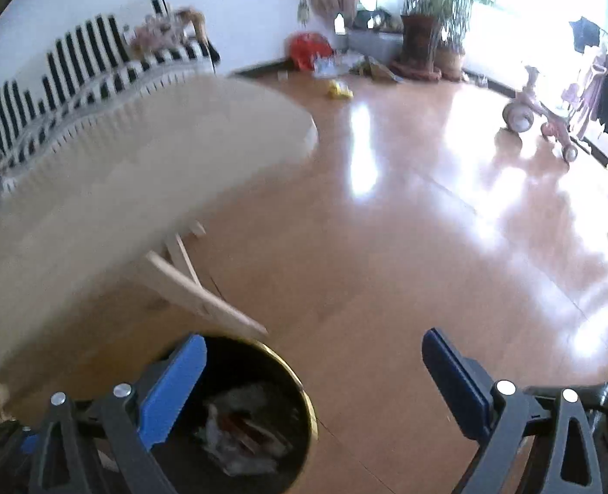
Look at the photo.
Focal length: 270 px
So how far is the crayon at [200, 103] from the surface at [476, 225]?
I don't see the crayon anywhere in the frame.
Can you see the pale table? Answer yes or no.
yes
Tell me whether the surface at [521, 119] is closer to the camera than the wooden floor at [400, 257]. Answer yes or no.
no
